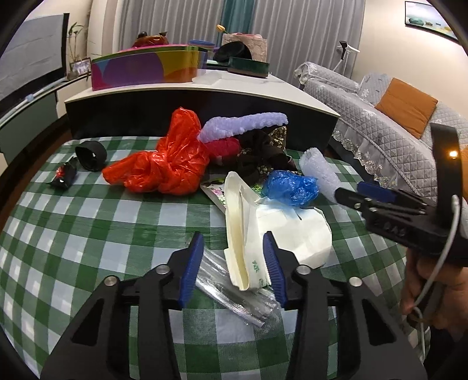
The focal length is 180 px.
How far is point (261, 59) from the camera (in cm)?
65.8
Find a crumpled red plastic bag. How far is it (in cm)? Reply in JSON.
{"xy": [164, 164], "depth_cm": 18.0}
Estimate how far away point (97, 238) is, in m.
0.148
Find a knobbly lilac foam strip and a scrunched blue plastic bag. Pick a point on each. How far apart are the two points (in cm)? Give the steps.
Knobbly lilac foam strip: pixel (246, 124), depth ≈ 17.5 cm
Scrunched blue plastic bag: pixel (290, 187), depth ≈ 17.0 cm
Offset across the image ≈ 7.7 cm
Depth offset = 17.5 − 17.0 = 0.5 cm
Straight-line distance = √(offset across the image² + depth offset²) = √(7.7² + 0.5²) = 7.7 cm
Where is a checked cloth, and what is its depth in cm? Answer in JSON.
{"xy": [88, 222], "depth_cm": 15.8}
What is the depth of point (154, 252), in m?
0.155
